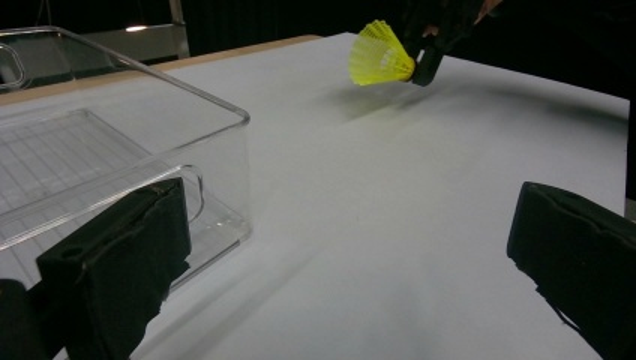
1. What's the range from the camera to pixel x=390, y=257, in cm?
around 19.9 centimeters
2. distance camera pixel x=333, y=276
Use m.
around 0.184 meters
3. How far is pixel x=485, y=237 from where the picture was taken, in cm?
around 21.9 centimeters
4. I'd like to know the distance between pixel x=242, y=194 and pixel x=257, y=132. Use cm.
around 14.2 centimeters
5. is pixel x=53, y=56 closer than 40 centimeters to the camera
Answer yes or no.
yes
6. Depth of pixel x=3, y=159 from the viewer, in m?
around 0.246 meters
